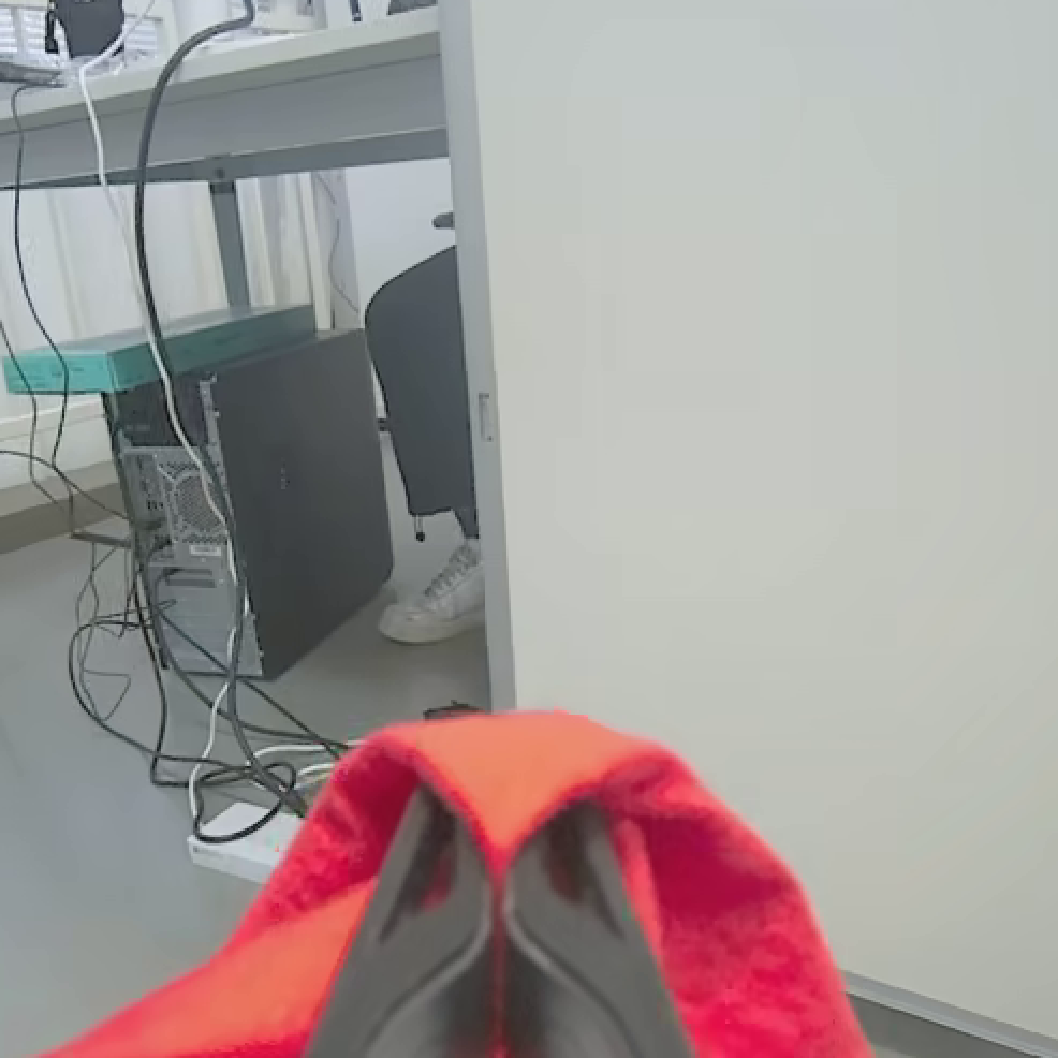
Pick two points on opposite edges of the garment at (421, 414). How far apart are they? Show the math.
Physical span ≈ 35.9 cm
Edges: (408, 268), (430, 514)
Span in pixels = √((430 - 408)² + (514 - 268)²) = 247 px
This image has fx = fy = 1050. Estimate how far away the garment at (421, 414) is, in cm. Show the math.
Depth = focal length · physical span / span in pixels = 1050 · 35.9 / 247 = 152.6 cm
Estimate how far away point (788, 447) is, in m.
0.683
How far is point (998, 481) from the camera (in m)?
0.619
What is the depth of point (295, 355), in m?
1.620
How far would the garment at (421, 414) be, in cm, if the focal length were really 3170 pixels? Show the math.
Depth = focal length · physical span / span in pixels = 3170 · 35.9 / 247 = 460.7 cm
